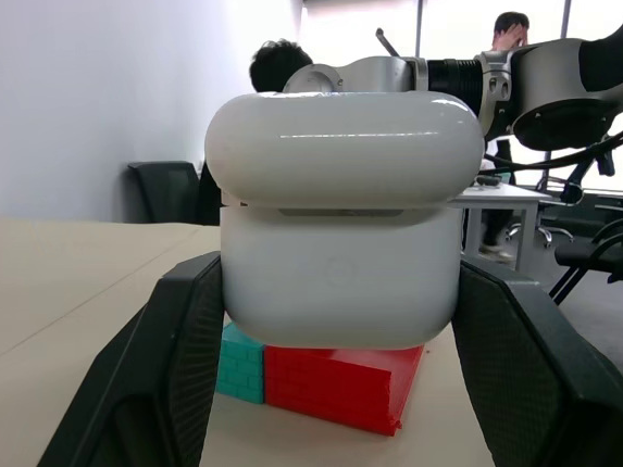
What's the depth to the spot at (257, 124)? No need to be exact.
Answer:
8 cm.
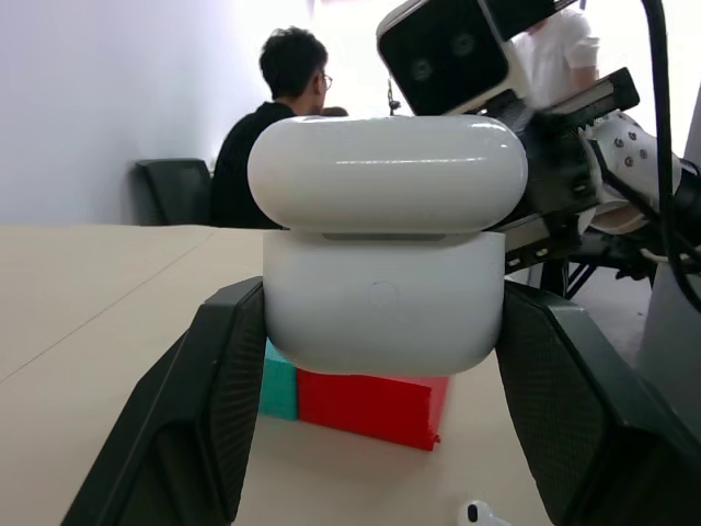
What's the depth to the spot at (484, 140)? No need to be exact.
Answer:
8 cm.
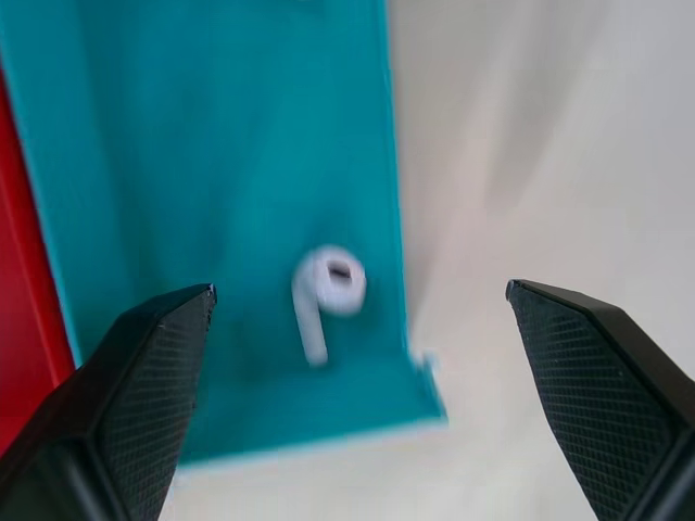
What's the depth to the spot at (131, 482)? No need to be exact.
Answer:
6 cm.
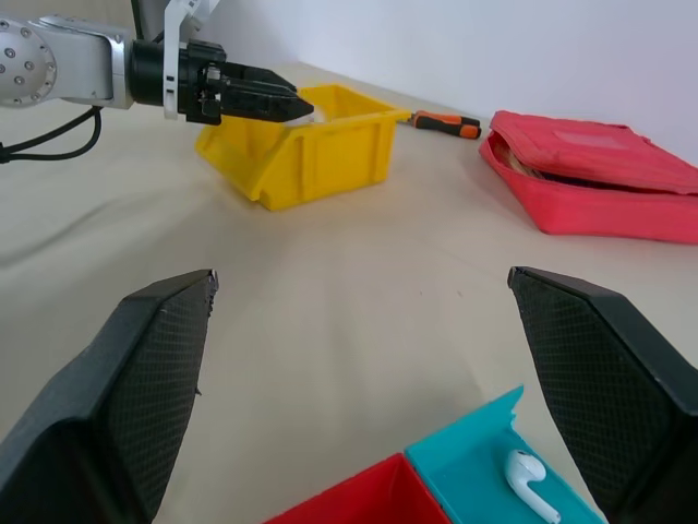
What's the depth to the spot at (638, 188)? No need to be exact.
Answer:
42 cm.
